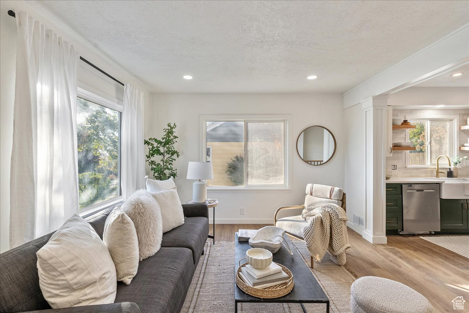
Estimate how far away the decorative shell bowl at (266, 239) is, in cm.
226.1
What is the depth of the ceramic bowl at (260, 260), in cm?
169.6
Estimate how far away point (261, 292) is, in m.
1.545
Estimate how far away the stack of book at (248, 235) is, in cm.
248.6
